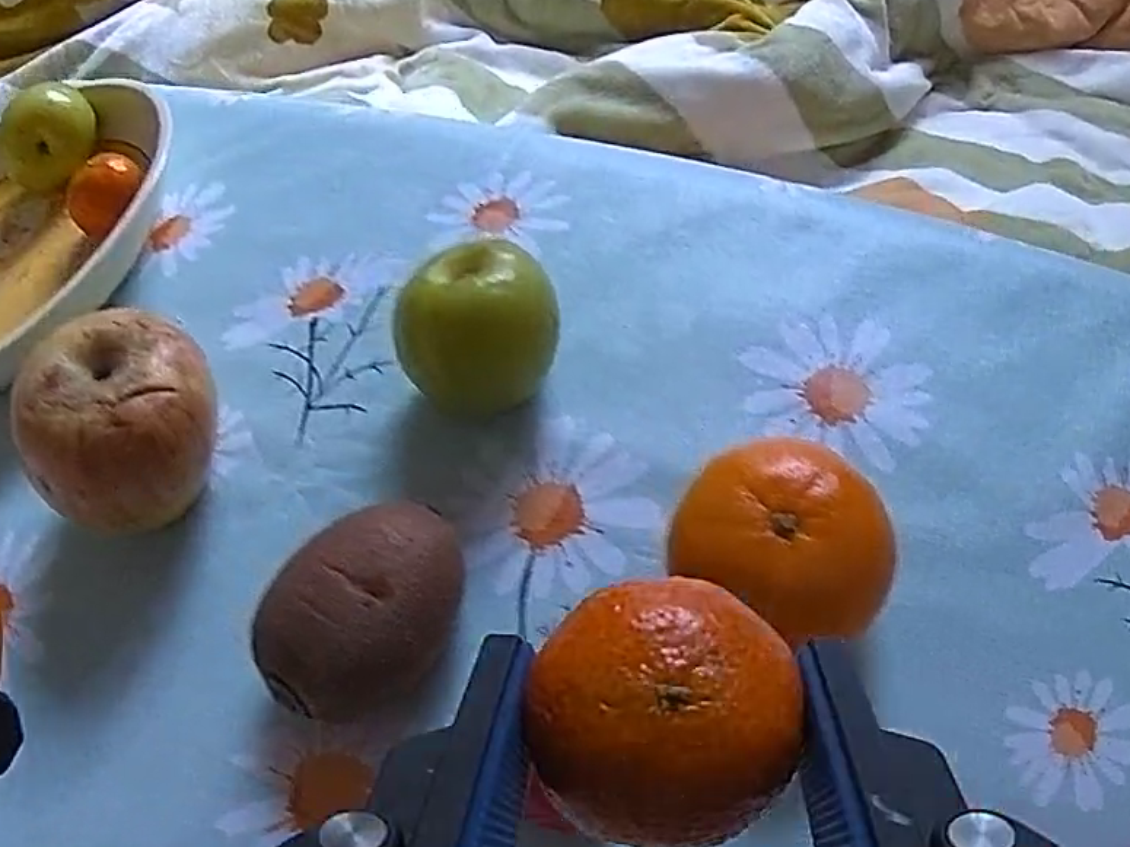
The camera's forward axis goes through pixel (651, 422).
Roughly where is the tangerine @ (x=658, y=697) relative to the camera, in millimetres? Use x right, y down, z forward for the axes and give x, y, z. (0, 29, 100)
